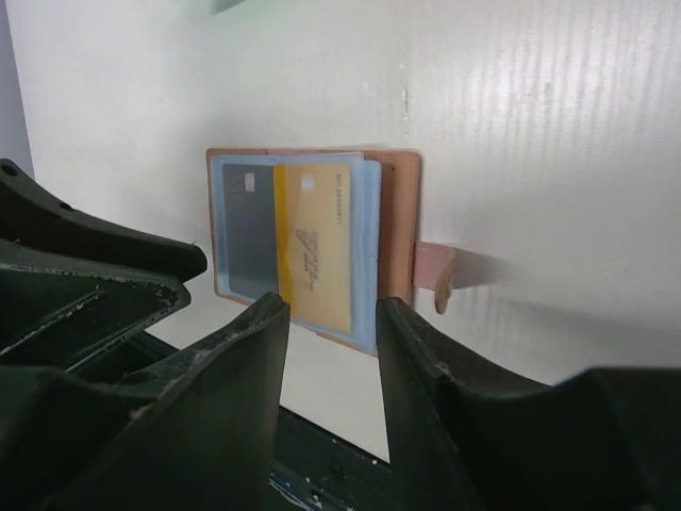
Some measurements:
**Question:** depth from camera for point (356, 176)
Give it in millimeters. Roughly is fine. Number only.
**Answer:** 202

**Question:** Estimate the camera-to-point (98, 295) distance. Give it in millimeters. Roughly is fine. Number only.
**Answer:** 181

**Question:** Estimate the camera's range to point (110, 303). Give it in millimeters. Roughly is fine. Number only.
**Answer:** 183

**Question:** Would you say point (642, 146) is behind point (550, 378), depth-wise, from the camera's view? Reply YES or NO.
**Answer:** NO

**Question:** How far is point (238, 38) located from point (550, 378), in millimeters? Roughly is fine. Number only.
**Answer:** 245

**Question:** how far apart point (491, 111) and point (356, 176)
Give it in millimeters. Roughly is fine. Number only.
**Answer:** 66

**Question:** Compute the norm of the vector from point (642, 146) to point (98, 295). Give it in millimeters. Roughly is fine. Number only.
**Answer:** 219

